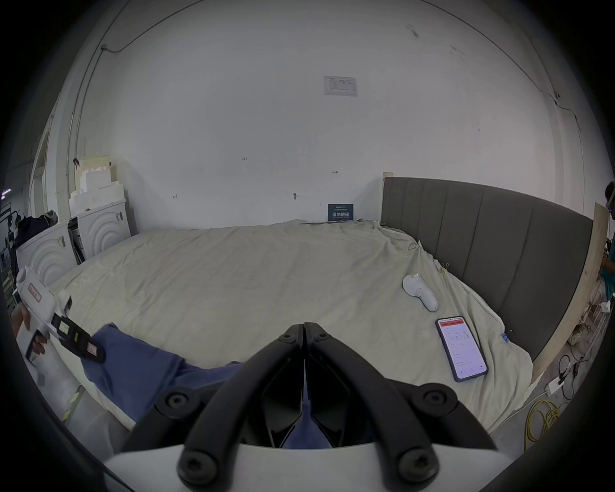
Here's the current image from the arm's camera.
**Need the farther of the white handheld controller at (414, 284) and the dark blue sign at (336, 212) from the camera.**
The farther one is the dark blue sign.

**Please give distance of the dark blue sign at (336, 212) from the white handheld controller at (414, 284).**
About 0.874 meters, straight-line.

